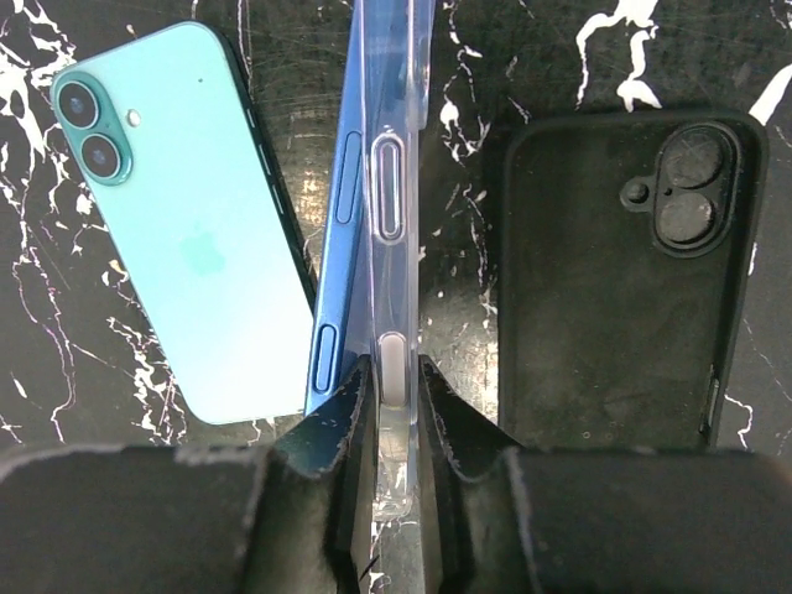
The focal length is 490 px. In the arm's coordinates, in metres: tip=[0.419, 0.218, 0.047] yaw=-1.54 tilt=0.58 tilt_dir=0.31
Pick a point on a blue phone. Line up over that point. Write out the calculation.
Blue phone: pixel (342, 316)
Spot straight below the gripper: (395, 365)
Gap right in the picture: about -0.010 m
Gap up in the picture: about 0.022 m
Picture right, in the arm's axes = (cos(yaw), sin(yaw)) = (cos(-1.54), sin(-1.54)) = (0.031, -1.000)
Picture up, in the arm's axes = (-sin(yaw), cos(yaw)) = (1.000, 0.031)
Move = gap right * picture right + gap up * picture up = -0.010 * (0.031, -1.000) + 0.022 * (1.000, 0.031) = (0.022, 0.011) m
New position = tip + move = (0.419, 0.218) + (0.022, 0.011) = (0.441, 0.229) m
Length of the move = sqrt(0.022^2 + 0.011^2) = 0.025 m
Lined up before moving (within 0.02 m)? 0.025 >= 0.02, so no
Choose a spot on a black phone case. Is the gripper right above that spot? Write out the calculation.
Black phone case: pixel (620, 308)
Spot straight below the gripper: (395, 365)
Gap right in the picture: about 0.072 m
Gap up in the picture: about 0.011 m
Picture right, in the arm's axes = (cos(yaw), sin(yaw)) = (cos(-1.54), sin(-1.54)) = (0.031, -1.000)
Picture up, in the arm's axes = (-sin(yaw), cos(yaw)) = (1.000, 0.031)
Move = gap right * picture right + gap up * picture up = 0.072 * (0.031, -1.000) + 0.011 * (1.000, 0.031) = (0.013, -0.072) m
New position = tip + move = (0.419, 0.218) + (0.013, -0.072) = (0.432, 0.146) m
Length of the move = sqrt(0.013^2 + (-0.072)^2) = 0.073 m
Lined up (within 0.02 m)? 0.073 >= 0.02, so no
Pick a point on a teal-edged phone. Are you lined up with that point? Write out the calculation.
Teal-edged phone: pixel (155, 116)
Spot straight below the gripper: (395, 365)
Gap right in the picture: about -0.090 m
Gap up in the picture: about 0.075 m
Picture right, in the arm's axes = (cos(yaw), sin(yaw)) = (cos(-1.54), sin(-1.54)) = (0.031, -1.000)
Picture up, in the arm's axes = (-sin(yaw), cos(yaw)) = (1.000, 0.031)
Move = gap right * picture right + gap up * picture up = -0.090 * (0.031, -1.000) + 0.075 * (1.000, 0.031) = (0.072, 0.092) m
New position = tip + move = (0.419, 0.218) + (0.072, 0.092) = (0.491, 0.310) m
Length of the move = sqrt(0.072^2 + 0.092^2) = 0.117 m
Lined up (within 0.02 m)? 0.117 >= 0.02, so no
